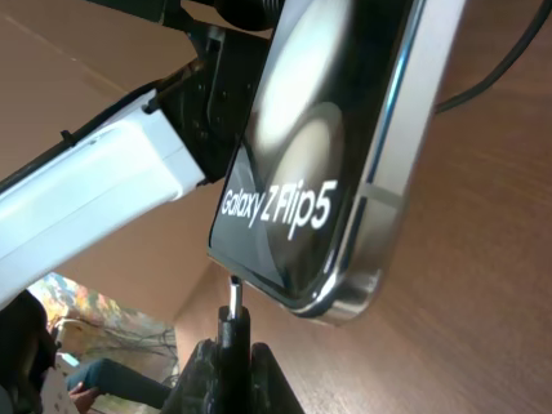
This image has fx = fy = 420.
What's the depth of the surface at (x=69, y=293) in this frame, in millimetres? 1817
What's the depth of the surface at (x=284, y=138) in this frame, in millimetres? 84
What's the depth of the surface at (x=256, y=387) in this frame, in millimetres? 70
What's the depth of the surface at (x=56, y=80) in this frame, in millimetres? 703
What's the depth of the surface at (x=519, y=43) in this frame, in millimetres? 482
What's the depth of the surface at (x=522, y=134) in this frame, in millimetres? 436
